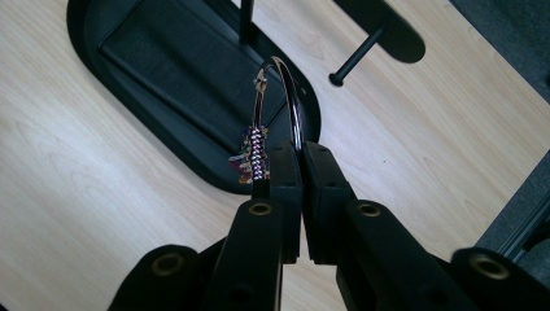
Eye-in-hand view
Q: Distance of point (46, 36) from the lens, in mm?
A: 296 mm
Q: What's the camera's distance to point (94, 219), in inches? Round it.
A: 12 in
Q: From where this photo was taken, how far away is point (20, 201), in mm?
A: 288 mm
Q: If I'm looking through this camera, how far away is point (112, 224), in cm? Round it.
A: 30 cm
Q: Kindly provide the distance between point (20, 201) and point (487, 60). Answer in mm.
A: 570 mm
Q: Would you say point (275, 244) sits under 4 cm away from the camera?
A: No
